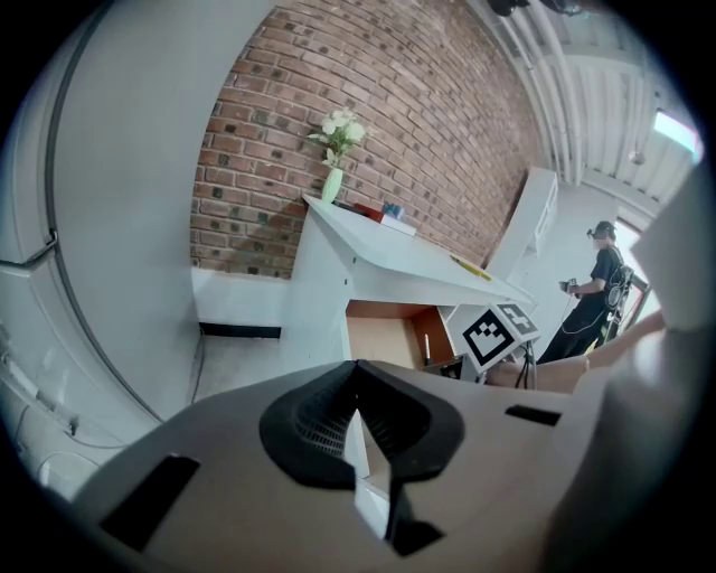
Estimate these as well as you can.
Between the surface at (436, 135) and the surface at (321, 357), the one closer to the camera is the surface at (321, 357).
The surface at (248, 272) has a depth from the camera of 659 mm.
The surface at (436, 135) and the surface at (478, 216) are 724 mm apart.
